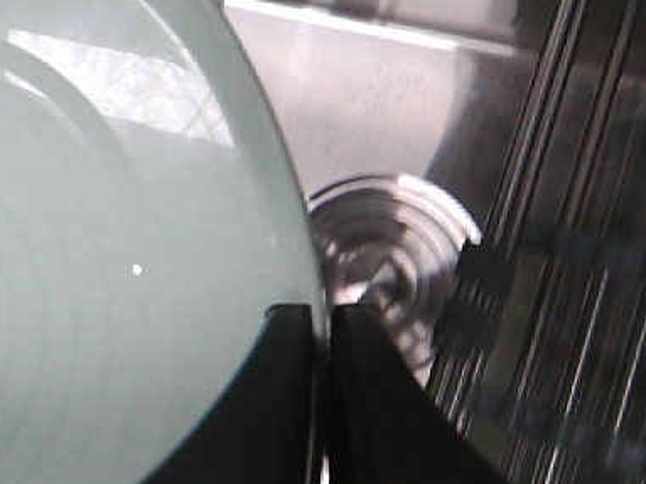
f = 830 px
If I'm looking through this camera, how far away is the spot at 183,29 in centimetres? Tell me briefly.
Answer: From the viewpoint of this photo, the spot at 183,29 is 14cm away.
depth of the spot at 306,59
[centimetres] Tell me briefly.
Answer: From the lens, the spot at 306,59 is about 53cm away.
Guess how far the spot at 402,407 is from the lens. [centimetres] Tell me briefly.
Answer: Along the camera's viewing axis, the spot at 402,407 is 9cm out.
